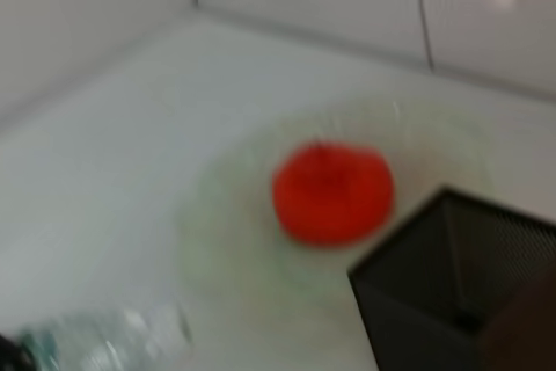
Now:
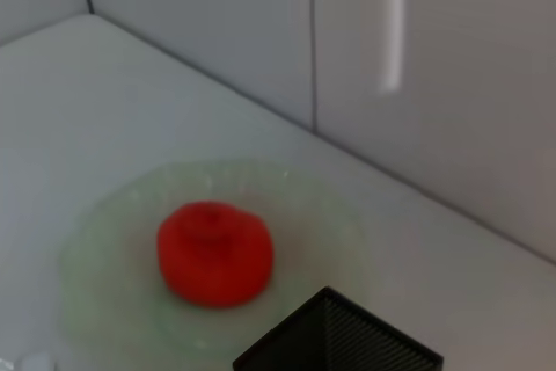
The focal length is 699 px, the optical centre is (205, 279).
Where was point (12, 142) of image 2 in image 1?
[130, 131]
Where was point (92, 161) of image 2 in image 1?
[205, 135]
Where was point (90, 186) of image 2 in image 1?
[205, 157]
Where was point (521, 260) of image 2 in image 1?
out of view
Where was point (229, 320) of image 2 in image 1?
[353, 257]
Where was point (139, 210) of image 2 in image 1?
[251, 164]
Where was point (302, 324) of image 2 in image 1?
[421, 227]
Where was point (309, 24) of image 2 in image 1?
out of view
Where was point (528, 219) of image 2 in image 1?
out of view
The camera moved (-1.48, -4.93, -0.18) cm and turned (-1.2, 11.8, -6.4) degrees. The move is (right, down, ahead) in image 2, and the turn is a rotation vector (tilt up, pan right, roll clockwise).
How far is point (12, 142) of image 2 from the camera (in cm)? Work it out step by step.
In image 1: (130, 131)
Lens distortion: small
Without the rotation = (130, 131) rotated by (1.2, -11.8, 6.4) degrees = (-2, 93)
Disparity in y = 93 − 142 = -49 px
Pixels from centre = 93 − 279 = -186 px
Depth = (focal length × move down − pixels from centre × move ahead) / disparity = (699 × (-4.93) − (-186) × (-0.18)) / (-49) = (-3446.07 − 33.48) / (-49) = -3479.55 / (-49) = 71.0 cm
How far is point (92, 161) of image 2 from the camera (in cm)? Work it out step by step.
In image 1: (205, 135)
Lens distortion: small
Without the rotation = (205, 135) rotated by (1.2, -11.8, 6.4) degrees = (76, 109)
Disparity in y = 109 − 161 = -52 px
Pixels from centre = 109 − 279 = -170 px
Depth = (focal length × move down − pixels from centre × move ahead) / disparity = (699 × (-4.93) − (-170) × (-0.18)) / (-52) = (-3446.07 − 30.6) / (-52) = -3476.67 / (-52) = 66.9 cm
